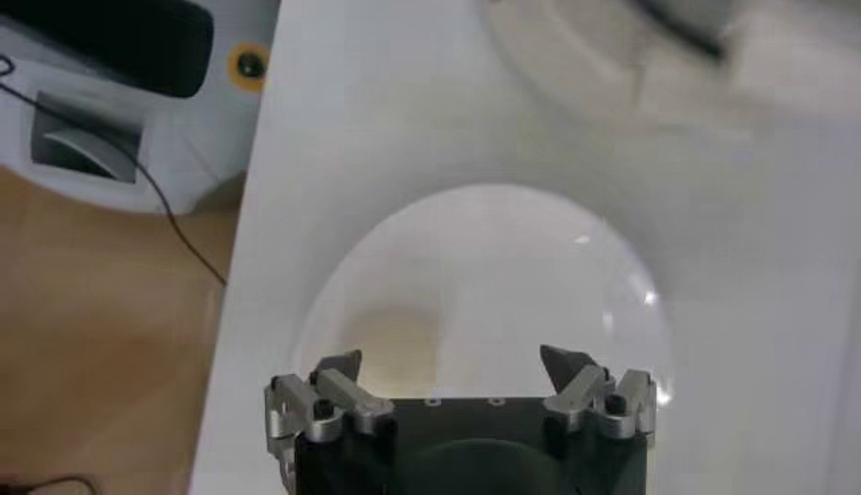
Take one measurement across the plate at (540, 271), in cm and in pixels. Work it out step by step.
Real size ≈ 27.1 cm
Edge pixels: (324, 288), (655, 297)
Size in the image = √((655 - 324)² + (297 - 288)²) = 331 px
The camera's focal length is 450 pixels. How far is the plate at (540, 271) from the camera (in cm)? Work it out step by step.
Depth = focal length · real size / size in the image = 450 · 27.1 / 331 = 36.8 cm
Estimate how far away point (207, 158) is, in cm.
84.5
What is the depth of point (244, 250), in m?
0.336
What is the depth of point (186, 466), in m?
1.076
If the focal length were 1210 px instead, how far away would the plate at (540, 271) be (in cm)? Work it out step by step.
Depth = focal length · real size / size in the image = 1210 · 27.1 / 331 = 99.1 cm
